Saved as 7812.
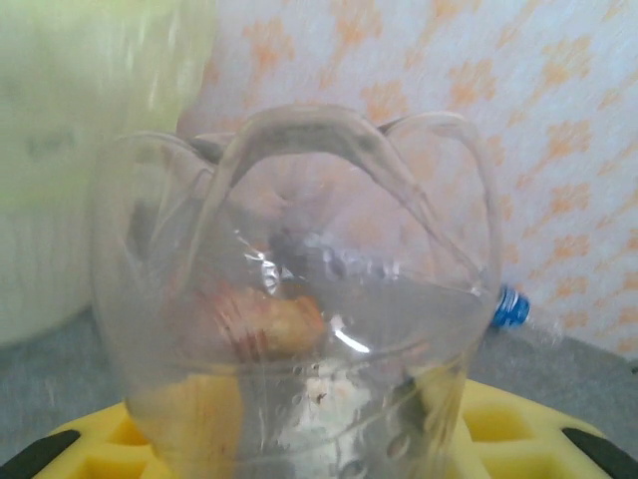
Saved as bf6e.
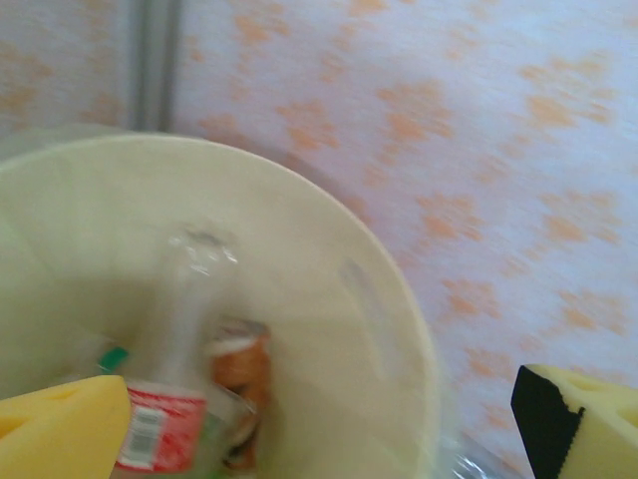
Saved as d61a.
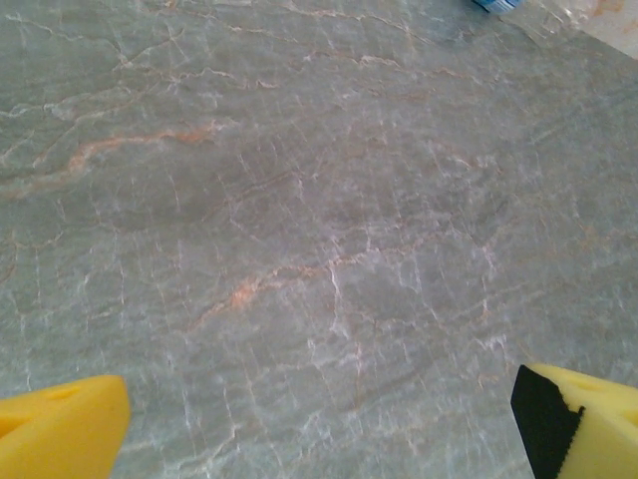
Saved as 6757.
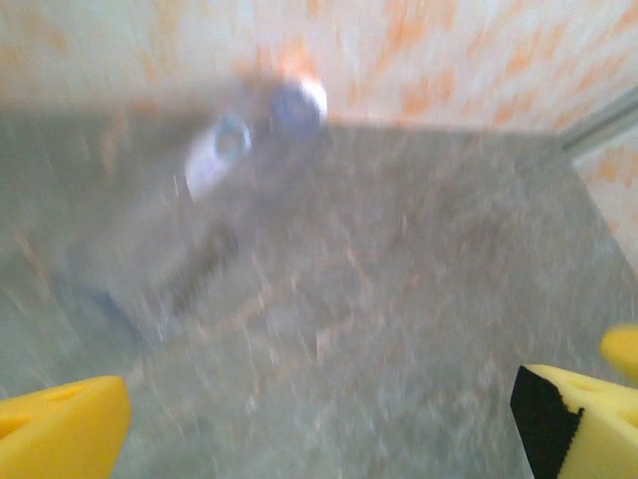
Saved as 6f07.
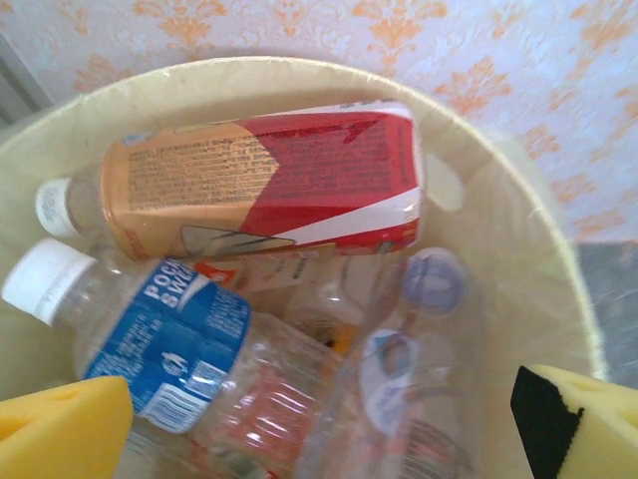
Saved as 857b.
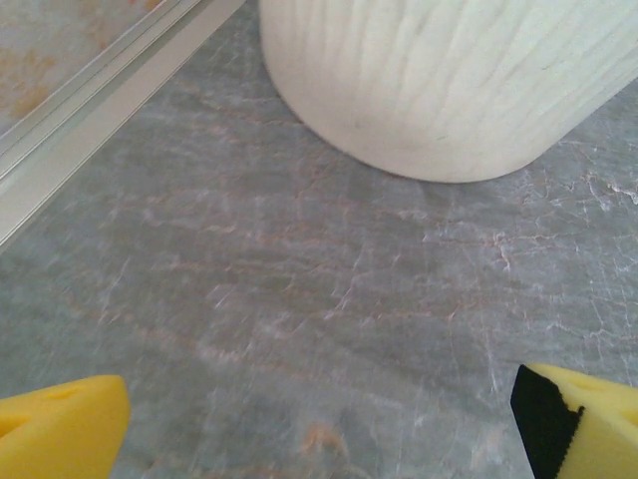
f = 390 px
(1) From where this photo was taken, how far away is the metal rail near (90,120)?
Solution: 8.9 inches.
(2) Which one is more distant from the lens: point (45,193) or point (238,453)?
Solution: Point (45,193).
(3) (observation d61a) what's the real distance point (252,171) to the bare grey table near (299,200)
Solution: 1.4 inches.
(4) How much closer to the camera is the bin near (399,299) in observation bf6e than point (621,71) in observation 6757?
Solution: 6.7 inches.
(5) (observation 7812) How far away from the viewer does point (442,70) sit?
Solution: 16.6 inches.
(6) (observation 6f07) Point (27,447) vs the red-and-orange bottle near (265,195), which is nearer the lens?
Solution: Point (27,447).
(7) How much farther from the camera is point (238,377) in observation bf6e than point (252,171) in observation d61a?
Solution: 4.2 inches.
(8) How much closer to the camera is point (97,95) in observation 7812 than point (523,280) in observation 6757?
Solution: 6.8 inches.
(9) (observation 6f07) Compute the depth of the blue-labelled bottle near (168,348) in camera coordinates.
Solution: 5.8 inches.
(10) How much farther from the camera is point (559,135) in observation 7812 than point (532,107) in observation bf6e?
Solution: 8.1 inches.
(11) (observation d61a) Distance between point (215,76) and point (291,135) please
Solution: 2.4 inches.
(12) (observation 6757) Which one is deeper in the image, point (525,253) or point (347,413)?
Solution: Point (525,253).
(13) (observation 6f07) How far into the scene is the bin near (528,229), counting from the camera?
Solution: 6.3 inches.
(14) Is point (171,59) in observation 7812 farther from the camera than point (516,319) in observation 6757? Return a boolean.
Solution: False
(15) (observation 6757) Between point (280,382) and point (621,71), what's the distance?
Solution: 18.9 inches.
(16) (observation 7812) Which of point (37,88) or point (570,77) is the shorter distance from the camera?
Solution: Point (37,88).
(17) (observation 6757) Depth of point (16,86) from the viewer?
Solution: 7.3 inches.
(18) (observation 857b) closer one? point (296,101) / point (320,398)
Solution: Point (320,398).
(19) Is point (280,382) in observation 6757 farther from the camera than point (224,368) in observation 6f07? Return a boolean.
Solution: True
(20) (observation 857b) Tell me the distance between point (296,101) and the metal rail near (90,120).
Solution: 4.8 inches.
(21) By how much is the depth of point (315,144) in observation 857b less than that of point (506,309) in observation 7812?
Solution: 14.1 inches.
